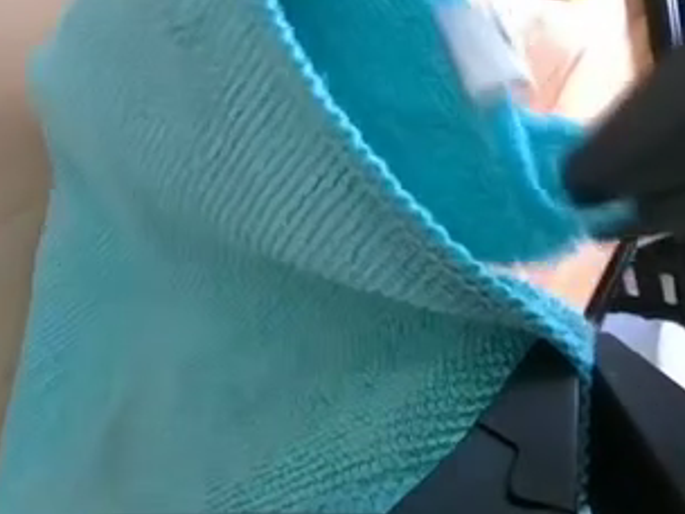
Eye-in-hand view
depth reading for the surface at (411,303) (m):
0.11
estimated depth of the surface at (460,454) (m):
0.07
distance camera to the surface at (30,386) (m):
0.23
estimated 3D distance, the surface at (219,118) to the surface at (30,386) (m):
0.14
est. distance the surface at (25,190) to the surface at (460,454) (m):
0.20
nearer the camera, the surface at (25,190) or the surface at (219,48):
surface at (219,48)
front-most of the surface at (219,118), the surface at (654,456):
surface at (654,456)
